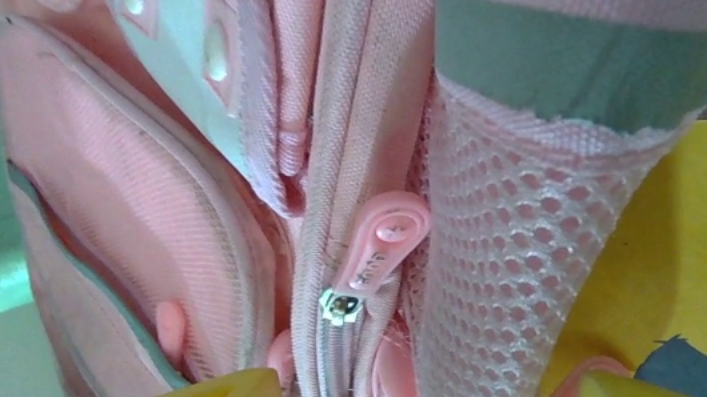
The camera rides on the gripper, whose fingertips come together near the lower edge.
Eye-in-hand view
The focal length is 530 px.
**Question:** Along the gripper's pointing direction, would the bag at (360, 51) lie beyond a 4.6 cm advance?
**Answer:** no

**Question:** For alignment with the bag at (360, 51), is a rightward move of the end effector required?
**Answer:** no

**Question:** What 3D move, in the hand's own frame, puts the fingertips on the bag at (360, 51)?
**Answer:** left 1.3 cm / up 5.5 cm / forward 3.1 cm

